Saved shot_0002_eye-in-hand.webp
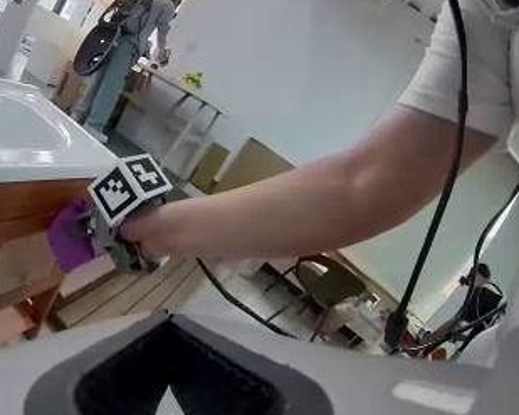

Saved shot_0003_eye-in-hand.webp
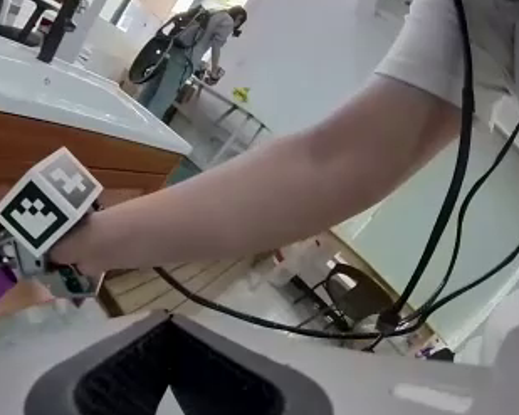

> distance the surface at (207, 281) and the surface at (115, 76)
~3.13 m
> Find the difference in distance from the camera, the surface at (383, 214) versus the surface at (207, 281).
~1.09 m
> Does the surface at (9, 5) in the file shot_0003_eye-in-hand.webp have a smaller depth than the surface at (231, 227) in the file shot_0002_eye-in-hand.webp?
no
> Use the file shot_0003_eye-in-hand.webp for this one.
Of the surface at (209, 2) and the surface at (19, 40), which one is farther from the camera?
the surface at (209, 2)
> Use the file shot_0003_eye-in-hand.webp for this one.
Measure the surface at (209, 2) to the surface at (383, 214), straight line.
~3.69 m
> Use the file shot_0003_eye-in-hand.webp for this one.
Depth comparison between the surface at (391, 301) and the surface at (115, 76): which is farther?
the surface at (115, 76)
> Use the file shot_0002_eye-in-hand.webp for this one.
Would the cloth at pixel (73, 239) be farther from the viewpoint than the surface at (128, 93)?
no
